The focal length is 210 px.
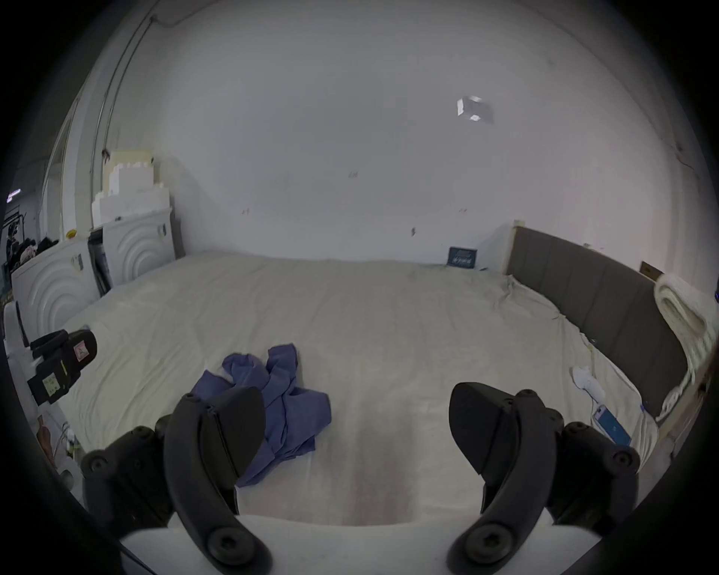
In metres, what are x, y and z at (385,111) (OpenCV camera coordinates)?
(0.133, -0.914, 0.849)

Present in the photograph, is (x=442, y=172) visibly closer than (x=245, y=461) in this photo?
No

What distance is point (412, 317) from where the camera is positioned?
0.606 meters

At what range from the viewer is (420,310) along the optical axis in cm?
64.0

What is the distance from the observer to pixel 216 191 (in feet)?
3.456

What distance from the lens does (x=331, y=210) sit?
3.551 feet

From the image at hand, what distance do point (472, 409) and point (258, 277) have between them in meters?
0.885

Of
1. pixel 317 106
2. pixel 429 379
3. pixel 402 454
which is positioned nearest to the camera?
pixel 402 454

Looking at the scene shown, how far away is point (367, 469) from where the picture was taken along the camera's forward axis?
0.231m

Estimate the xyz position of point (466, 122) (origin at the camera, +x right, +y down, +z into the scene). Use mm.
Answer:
(579, -897, 827)

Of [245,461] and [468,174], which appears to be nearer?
[245,461]

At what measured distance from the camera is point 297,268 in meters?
0.957

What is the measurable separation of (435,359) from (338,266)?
2.198ft

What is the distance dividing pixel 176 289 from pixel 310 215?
2.507 ft

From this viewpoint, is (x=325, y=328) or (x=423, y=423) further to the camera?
(x=325, y=328)

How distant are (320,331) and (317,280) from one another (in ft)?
1.125

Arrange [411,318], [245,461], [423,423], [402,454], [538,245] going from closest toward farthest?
[245,461] → [402,454] → [423,423] → [411,318] → [538,245]

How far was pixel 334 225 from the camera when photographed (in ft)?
3.649

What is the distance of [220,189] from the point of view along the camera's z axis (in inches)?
41.22

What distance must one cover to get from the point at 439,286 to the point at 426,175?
1.972 ft

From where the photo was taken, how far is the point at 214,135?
900mm

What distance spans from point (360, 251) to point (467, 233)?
0.621 m

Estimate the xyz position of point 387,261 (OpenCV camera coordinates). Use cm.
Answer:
(14.4, -14.2, 111.4)
